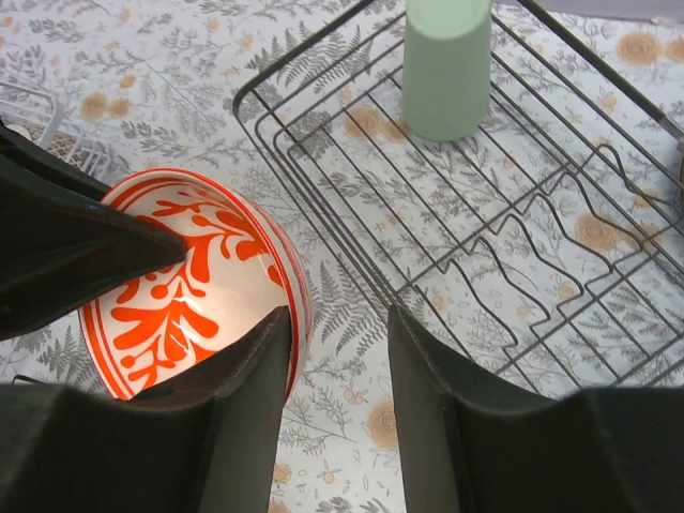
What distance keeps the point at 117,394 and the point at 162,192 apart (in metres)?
0.093

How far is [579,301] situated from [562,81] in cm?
23.0

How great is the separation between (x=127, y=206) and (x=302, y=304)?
0.090 metres

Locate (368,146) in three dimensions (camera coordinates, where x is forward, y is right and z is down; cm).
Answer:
(46.0, 2.9, -12.0)

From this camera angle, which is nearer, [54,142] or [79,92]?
[54,142]

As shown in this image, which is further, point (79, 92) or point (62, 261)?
point (79, 92)

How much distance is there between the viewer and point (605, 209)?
398mm

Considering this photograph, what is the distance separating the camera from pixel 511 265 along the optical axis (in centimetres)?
40.3

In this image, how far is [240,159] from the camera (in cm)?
48.7

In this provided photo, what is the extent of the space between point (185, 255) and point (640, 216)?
0.404 meters

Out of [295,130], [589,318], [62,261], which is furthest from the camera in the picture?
[295,130]

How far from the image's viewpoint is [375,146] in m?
0.455

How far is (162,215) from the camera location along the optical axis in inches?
7.44

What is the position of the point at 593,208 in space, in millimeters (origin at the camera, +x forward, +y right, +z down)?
(400, 241, -46)

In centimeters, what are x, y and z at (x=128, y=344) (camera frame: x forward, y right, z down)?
(19.6, -10.0, 4.1)

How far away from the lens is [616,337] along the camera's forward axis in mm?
370

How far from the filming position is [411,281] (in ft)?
1.363

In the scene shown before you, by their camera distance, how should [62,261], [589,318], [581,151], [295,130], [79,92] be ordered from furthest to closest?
[79,92]
[295,130]
[581,151]
[589,318]
[62,261]

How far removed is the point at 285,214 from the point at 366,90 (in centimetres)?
16.9

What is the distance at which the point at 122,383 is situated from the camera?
18.9 centimetres

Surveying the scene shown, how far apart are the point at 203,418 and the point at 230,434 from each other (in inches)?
0.60

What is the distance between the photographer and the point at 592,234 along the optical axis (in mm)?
395

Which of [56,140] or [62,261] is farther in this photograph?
[56,140]
